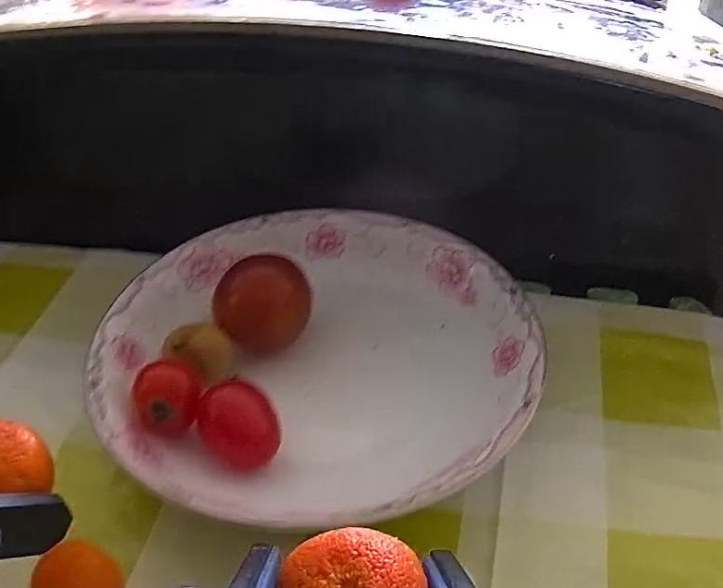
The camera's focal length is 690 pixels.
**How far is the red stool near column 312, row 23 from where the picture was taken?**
red stool not found

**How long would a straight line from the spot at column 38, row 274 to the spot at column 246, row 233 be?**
13.3 cm

